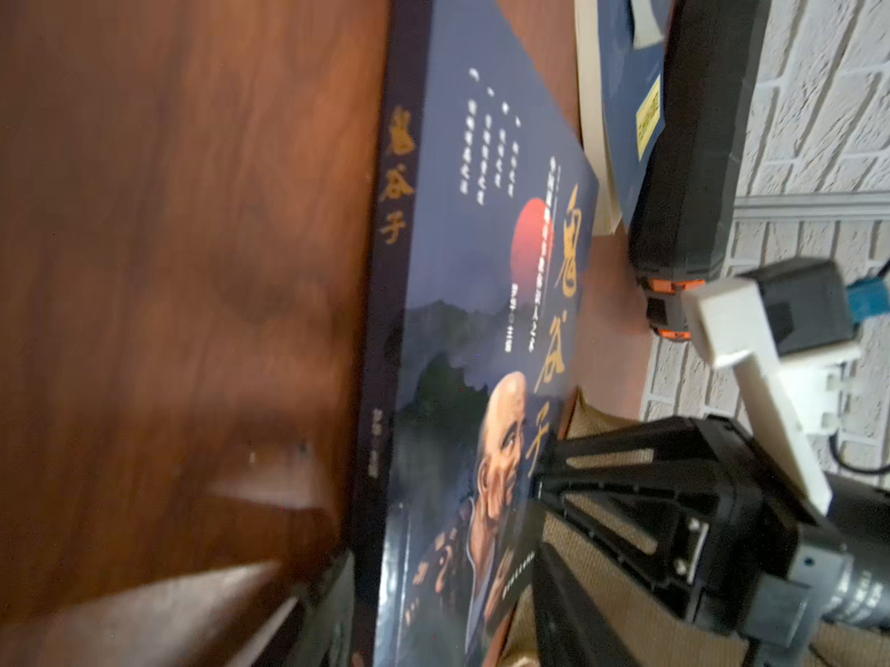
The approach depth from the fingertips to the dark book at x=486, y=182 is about 5 centimeters.
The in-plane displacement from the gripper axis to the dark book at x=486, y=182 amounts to 1 centimeter right and 8 centimeters up.
